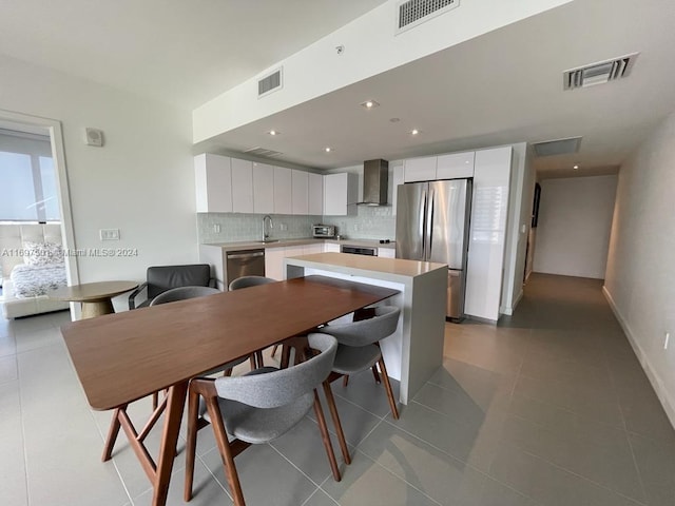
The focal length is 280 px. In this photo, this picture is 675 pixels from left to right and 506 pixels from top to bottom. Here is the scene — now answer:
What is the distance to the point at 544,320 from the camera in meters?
3.70

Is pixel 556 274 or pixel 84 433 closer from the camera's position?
pixel 84 433

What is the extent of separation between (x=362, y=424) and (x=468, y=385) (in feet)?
3.24

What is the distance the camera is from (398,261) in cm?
249

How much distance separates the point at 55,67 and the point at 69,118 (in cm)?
44

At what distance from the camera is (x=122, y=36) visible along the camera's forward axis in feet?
6.98

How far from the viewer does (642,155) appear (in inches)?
134

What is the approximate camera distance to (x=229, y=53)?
2.30 meters

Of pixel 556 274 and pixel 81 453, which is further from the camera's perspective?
pixel 556 274

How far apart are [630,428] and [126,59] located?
15.4 ft

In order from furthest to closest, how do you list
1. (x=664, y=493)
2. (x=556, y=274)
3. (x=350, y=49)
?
1. (x=556, y=274)
2. (x=350, y=49)
3. (x=664, y=493)

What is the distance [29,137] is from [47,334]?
3.26 meters

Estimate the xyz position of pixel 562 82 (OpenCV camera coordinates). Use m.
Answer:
(1.58, -1.19, 1.97)

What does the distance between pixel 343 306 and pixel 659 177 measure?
3.42 meters

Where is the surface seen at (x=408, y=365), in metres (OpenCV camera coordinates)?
(0.50, 0.79, 1.97)

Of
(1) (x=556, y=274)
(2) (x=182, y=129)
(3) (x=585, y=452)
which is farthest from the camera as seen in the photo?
(1) (x=556, y=274)

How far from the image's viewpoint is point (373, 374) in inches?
89.4

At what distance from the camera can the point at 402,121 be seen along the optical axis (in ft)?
9.20

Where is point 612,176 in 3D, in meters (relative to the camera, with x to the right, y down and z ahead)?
(5.91, -1.64, 6.06)

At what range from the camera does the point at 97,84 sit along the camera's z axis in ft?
9.75

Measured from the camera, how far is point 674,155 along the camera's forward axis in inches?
93.7

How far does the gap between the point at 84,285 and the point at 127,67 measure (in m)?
2.19

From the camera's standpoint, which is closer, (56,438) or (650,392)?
(56,438)
